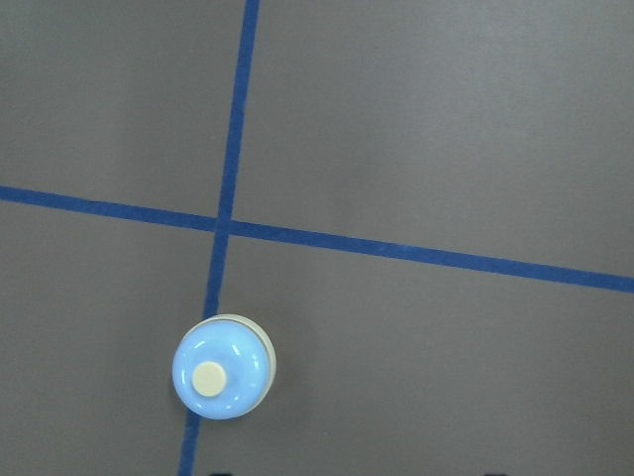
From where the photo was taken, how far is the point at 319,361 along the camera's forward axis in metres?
0.304

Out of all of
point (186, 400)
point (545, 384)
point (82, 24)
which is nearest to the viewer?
point (186, 400)

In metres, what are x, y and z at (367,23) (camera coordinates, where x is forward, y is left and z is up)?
(0.313, -0.034, 0.146)

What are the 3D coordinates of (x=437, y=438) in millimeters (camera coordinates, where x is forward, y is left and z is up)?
(298, -78, -132)

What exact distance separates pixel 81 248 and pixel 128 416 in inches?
4.68

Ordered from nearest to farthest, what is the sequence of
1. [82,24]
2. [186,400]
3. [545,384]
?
1. [186,400]
2. [545,384]
3. [82,24]

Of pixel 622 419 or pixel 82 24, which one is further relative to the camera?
pixel 82 24

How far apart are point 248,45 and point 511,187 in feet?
0.667

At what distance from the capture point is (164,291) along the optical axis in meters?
0.311

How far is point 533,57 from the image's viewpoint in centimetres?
30.7

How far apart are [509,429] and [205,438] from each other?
0.200 m

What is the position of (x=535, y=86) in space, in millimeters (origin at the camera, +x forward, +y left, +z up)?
(306, -146, 100)

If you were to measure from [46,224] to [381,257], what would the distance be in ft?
0.764

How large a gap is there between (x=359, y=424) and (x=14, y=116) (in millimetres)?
320

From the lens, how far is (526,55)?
307 millimetres

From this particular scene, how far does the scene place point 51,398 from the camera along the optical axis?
1.019ft

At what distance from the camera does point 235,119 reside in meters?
0.313

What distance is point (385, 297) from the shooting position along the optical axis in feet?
0.995

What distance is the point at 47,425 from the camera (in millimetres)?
310

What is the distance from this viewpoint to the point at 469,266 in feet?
0.991

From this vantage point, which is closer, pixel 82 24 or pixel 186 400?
pixel 186 400

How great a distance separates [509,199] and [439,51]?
111 mm
